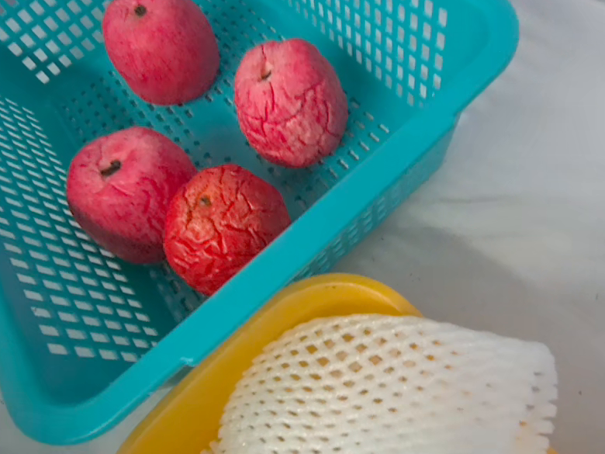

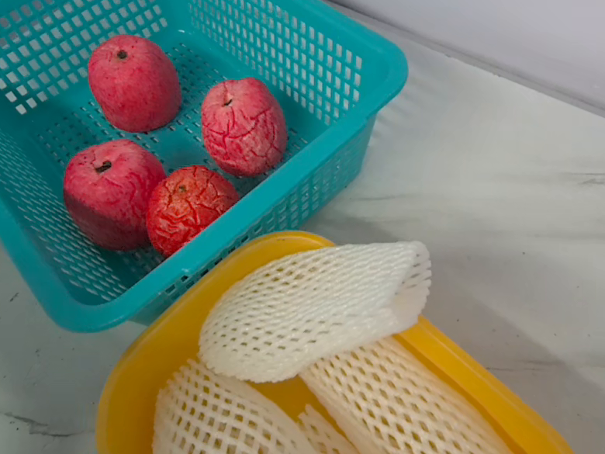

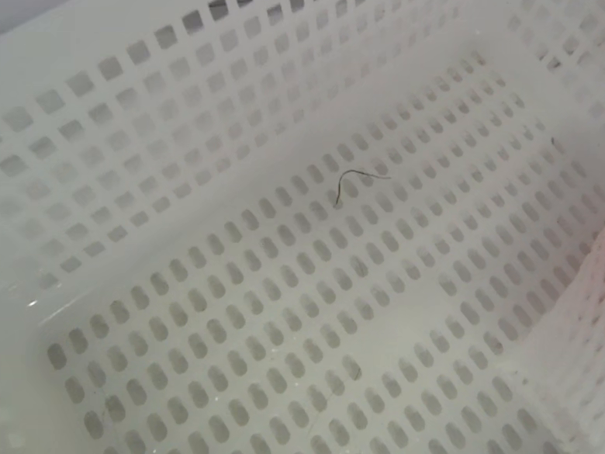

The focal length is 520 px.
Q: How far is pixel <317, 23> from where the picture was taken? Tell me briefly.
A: Around 9 in.
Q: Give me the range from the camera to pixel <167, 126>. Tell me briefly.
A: About 8 in from the camera.
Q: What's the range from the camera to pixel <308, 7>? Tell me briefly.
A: Depth: 8 in.
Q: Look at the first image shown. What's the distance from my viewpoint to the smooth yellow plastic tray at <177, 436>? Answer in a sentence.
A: It's 10 in away.
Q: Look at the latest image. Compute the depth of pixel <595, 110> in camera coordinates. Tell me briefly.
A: Around 10 in.
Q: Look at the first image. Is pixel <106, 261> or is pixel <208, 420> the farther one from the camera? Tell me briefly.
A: Pixel <106, 261>, I'd say.
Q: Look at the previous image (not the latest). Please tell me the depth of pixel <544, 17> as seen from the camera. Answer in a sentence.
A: Its depth is about 17 in.
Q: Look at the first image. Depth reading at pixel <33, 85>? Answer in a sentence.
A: I'd say 17 in.
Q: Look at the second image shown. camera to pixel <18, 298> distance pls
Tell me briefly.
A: Looks like 17 in.
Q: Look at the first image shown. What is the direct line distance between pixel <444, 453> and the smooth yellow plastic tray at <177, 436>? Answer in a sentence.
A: My estimate is 5 in.
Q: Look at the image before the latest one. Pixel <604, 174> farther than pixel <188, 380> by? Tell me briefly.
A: by 3 in
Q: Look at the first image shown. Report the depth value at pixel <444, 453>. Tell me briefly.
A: 6 in, roughly.
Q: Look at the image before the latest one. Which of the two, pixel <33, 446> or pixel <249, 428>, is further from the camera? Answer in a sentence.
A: Pixel <33, 446> is more distant.
